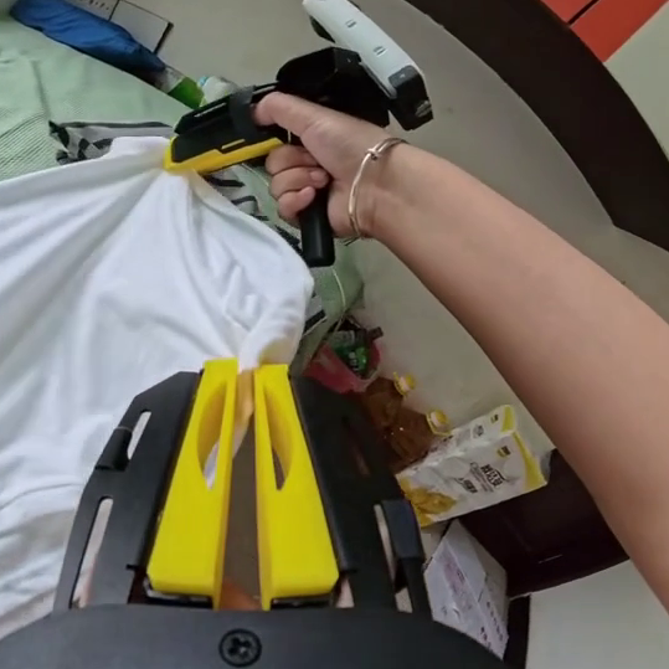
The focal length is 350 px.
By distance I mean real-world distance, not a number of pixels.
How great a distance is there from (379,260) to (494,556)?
1.961 meters

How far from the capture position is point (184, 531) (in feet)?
0.195

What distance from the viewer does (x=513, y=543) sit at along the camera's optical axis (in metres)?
1.788

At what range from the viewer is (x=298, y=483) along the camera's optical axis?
7.7 centimetres

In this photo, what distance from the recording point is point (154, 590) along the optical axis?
0.160 ft

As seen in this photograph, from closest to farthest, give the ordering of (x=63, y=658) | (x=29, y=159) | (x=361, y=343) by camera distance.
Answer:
(x=63, y=658), (x=29, y=159), (x=361, y=343)

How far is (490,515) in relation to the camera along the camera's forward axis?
170.3 centimetres

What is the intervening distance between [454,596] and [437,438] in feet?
2.665

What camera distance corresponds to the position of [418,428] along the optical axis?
1.243 m

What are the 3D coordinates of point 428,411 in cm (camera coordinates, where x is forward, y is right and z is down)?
(128.4, 36.2, 27.6)

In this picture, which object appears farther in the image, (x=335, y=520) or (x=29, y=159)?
(x=29, y=159)

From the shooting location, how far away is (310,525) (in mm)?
69

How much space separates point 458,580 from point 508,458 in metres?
0.751

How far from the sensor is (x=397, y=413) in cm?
125.0

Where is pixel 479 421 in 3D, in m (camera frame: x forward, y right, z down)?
(1.242, 0.554, 0.302)

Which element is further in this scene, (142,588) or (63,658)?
(142,588)

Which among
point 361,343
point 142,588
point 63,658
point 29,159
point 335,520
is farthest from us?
point 361,343

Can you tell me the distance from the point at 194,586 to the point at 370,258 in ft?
3.631

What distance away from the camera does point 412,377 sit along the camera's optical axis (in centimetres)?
122.9

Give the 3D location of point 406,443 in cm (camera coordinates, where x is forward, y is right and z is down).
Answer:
(124.0, 27.6, 38.8)

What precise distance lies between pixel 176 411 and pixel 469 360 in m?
1.249

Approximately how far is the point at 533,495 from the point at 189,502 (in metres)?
2.103

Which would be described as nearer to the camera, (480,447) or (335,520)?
(335,520)
